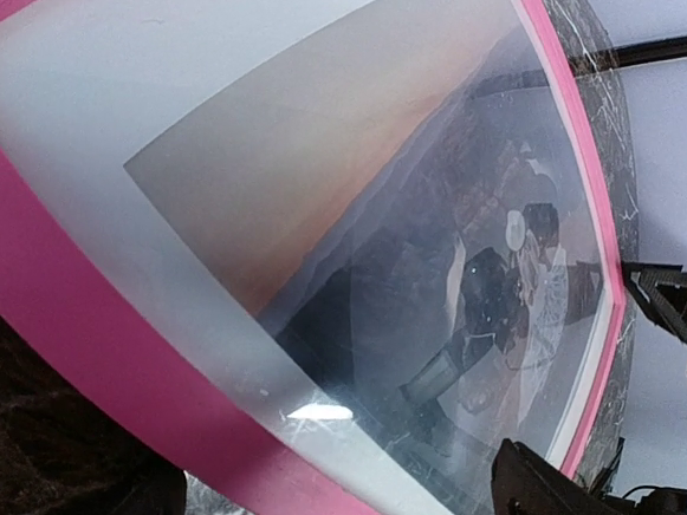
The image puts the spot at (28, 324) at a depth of 6 centimeters.
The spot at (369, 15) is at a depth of 14 centimeters.
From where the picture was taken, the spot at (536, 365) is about 24 centimeters away.
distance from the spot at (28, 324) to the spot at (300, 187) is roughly 8 centimeters
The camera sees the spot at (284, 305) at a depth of 11 centimeters.
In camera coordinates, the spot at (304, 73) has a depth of 12 centimeters.
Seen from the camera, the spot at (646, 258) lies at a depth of 58 centimeters.
